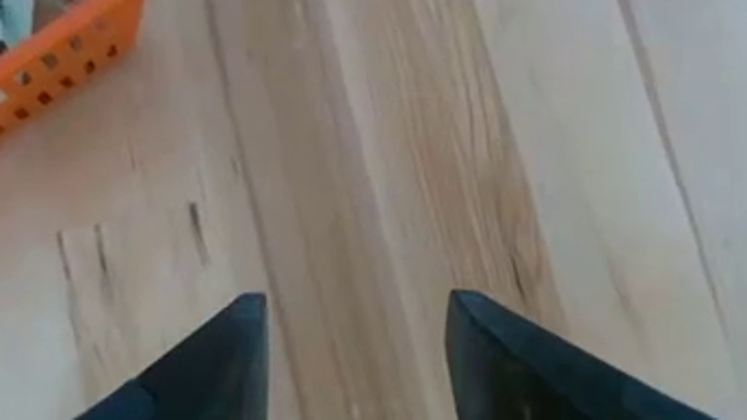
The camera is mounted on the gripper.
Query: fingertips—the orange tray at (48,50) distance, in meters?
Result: Approx. 0.086 m
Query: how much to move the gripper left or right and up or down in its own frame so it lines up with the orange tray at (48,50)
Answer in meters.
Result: 0.062 m left, 0.036 m up
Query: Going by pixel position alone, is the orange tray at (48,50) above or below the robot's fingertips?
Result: Above
